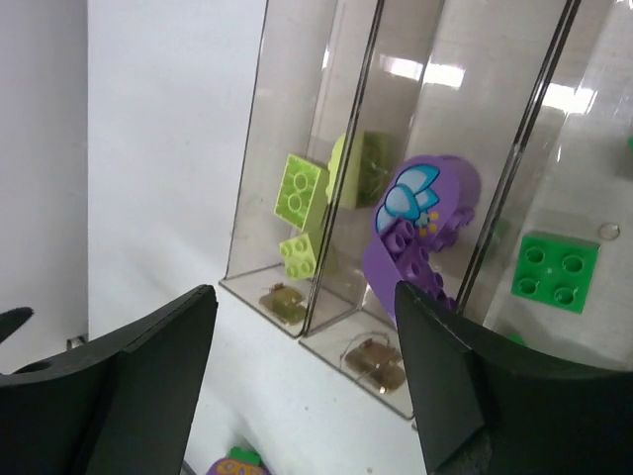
### does the containers near (278, 119) sit further than 20 in away from the lens
No

### How much distance separates the camera from the spot at pixel (32, 299)?
It's about 26 in away.

### What's the camera's distance to the spot at pixel (567, 149)?
Looks like 7 in.

### Would you say the spot at pixel (170, 377) or the spot at pixel (281, 106) is farther from the camera?
The spot at pixel (281, 106) is deeper.

### is the camera less than 2 in away from the spot at pixel (194, 379)
No

### What's the depth of the spot at pixel (609, 37) in this frame?
The spot at pixel (609, 37) sits about 7 in away.

### Roughly how far is the containers near (278, 119) from the spot at pixel (32, 299) in the actual scene?
About 25 in, straight-line.

